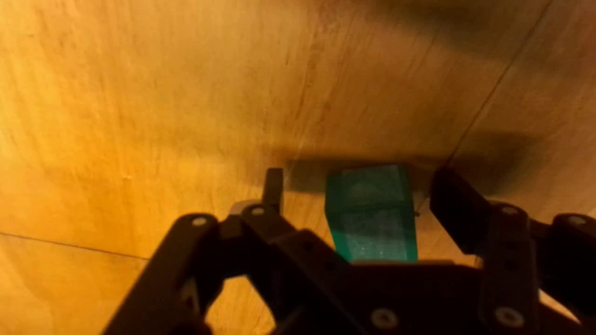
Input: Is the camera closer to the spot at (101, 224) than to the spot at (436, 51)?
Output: Nope.
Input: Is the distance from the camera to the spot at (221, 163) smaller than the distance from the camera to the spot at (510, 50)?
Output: Nope.
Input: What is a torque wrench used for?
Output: It tightens bolts or nuts to a specific torque.
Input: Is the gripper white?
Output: No, it's dark.
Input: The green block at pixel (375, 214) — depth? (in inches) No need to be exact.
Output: Measured from the camera, the green block at pixel (375, 214) is 6 inches away.
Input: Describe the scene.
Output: A dark gripper reaches in from the bottom of the view, with its two fingers on either side of a green, block-shaped object. Beneath is a warm-toned wooden surface with visible grain and a few thin dark lines. The lighting is uneven, with a bright area on the left and shadows around the object and toward the right.
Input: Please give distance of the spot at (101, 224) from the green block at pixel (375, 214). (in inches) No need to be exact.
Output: Going straight from the spot at (101, 224) to the green block at pixel (375, 214) covers 7 inches.
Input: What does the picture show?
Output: A dark gripper with its fingers on either side of a green block-like object over a wooden surface.
